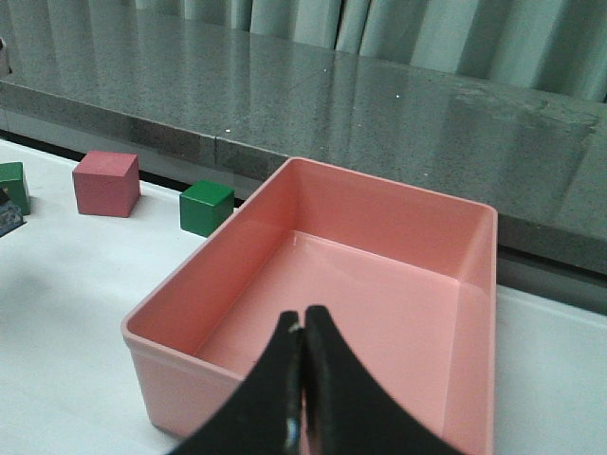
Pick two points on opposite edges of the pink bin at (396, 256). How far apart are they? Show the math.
True span ≈ 25.7 cm
Edge pixels: (154, 291), (494, 312)
Apparent span = √((494 - 154)² + (312 - 291)²) = 341 px
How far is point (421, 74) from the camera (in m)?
1.031
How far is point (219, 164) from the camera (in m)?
0.609
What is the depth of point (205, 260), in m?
0.391
